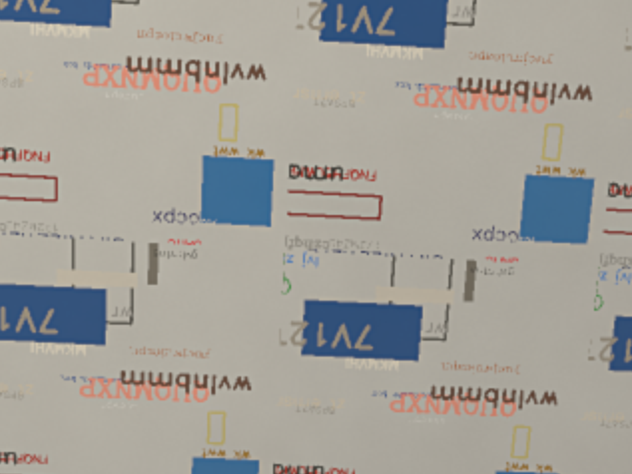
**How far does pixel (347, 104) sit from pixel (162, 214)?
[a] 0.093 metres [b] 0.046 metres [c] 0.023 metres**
[b] 0.046 metres

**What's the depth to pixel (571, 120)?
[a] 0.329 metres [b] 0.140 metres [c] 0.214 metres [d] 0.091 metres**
[c] 0.214 metres

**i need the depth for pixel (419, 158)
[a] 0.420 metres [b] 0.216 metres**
[b] 0.216 metres

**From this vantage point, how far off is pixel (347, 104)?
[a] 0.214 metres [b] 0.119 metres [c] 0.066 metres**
[a] 0.214 metres

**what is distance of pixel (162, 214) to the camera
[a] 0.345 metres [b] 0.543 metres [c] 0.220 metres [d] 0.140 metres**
[c] 0.220 metres

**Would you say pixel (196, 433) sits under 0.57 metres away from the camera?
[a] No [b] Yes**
[b] Yes

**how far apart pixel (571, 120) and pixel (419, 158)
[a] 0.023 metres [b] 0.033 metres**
[b] 0.033 metres

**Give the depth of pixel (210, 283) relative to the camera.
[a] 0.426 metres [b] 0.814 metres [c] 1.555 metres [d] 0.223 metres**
[d] 0.223 metres

